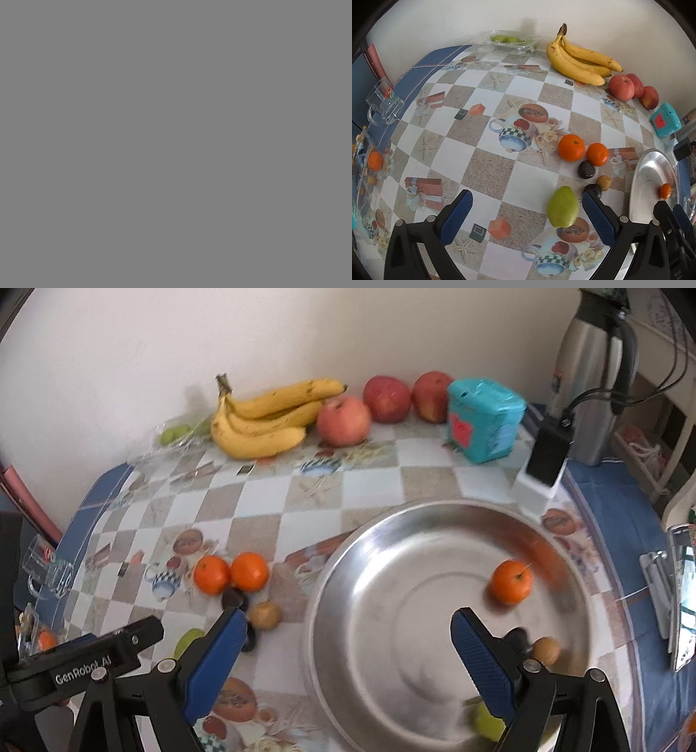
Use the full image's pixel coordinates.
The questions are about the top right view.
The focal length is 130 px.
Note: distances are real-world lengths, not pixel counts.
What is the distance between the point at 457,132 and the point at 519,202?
153mm

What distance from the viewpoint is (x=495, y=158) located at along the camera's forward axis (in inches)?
7.52

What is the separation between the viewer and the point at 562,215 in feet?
0.444

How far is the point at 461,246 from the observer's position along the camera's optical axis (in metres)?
0.136

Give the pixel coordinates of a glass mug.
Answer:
[384,101]

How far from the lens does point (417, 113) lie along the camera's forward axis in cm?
21.7

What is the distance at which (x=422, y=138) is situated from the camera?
0.195m

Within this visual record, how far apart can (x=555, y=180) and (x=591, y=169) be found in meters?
0.056

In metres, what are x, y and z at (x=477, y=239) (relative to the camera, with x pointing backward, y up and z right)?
(-0.143, -0.120, -0.067)

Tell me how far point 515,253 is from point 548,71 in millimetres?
370

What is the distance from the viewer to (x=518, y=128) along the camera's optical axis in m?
0.212

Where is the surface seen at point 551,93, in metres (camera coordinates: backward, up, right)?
(-0.245, 0.117, 0.050)

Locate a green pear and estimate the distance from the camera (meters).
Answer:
[562,207], 0.139 meters

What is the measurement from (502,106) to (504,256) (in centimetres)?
24.4

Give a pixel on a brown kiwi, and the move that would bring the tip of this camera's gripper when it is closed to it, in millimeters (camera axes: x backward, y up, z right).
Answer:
[604, 182], offset (-34, -10, 113)

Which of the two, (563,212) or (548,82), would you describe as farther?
(548,82)

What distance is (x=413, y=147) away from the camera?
0.187 m

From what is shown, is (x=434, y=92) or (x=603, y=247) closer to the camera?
(x=603, y=247)

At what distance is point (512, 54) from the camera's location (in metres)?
0.313

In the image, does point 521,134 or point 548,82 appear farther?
point 548,82
